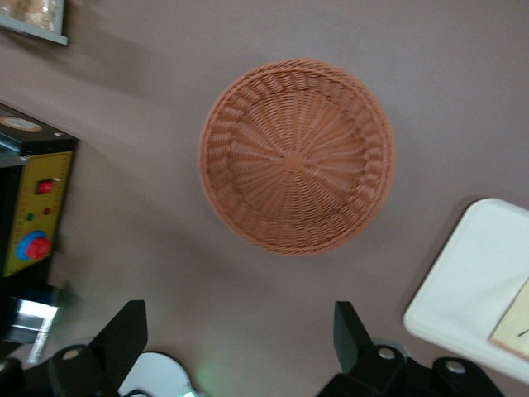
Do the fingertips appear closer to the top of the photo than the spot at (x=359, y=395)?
Yes.

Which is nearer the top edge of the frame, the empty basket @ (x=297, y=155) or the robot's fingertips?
The empty basket @ (x=297, y=155) is nearer the top of the frame than the robot's fingertips.

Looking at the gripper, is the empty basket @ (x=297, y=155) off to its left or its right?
For alignment with the empty basket @ (x=297, y=155), the direction of travel is right.

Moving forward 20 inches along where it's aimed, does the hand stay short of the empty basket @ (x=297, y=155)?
no

